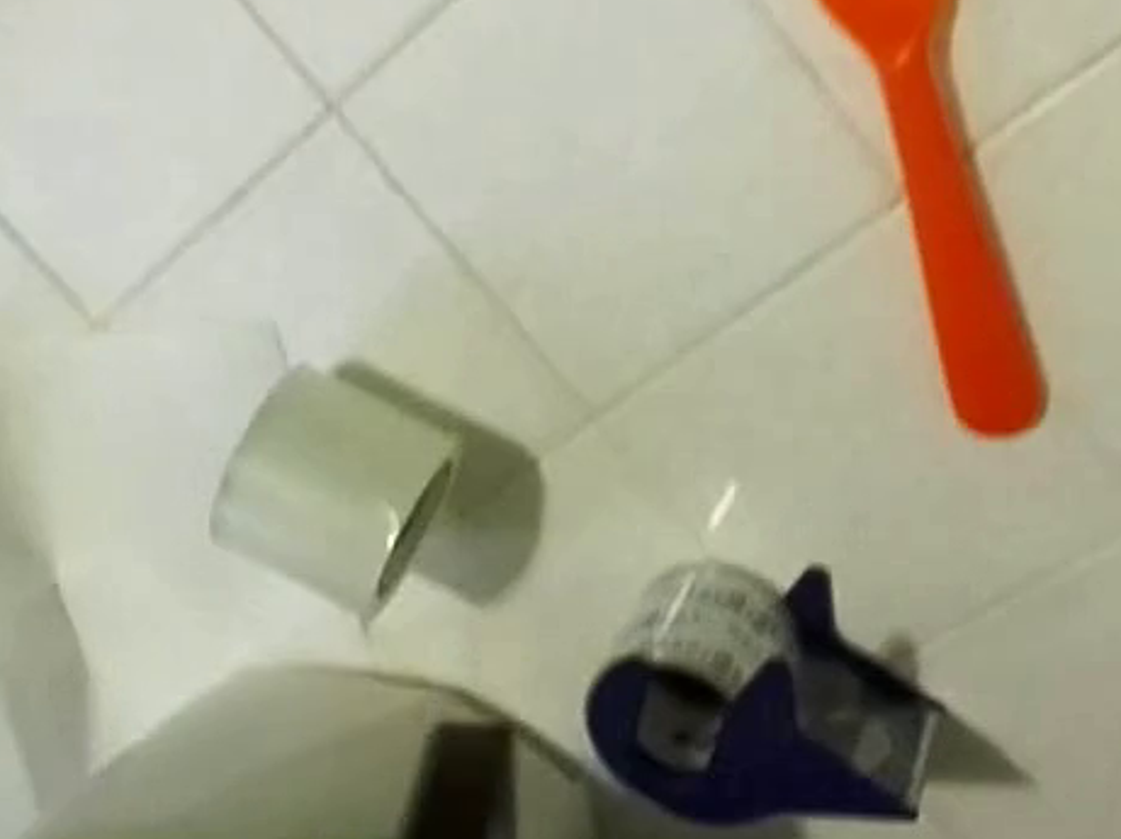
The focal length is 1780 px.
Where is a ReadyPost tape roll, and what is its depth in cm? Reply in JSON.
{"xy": [339, 473], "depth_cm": 47.5}
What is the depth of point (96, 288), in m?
0.523
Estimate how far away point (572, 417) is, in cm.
50.4
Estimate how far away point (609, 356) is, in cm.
49.1
